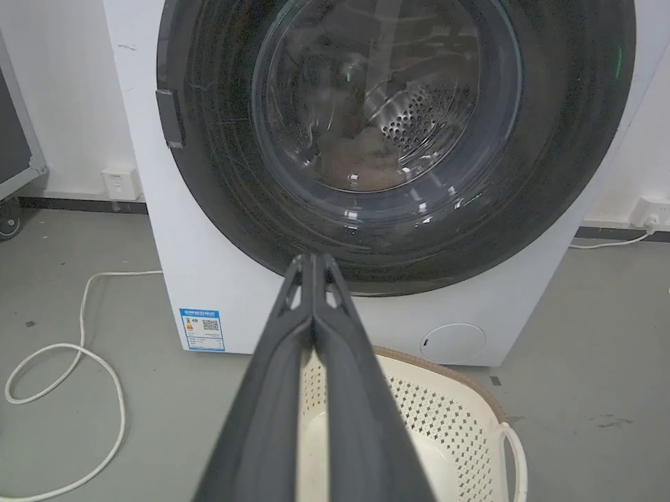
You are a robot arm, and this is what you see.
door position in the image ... 390,104
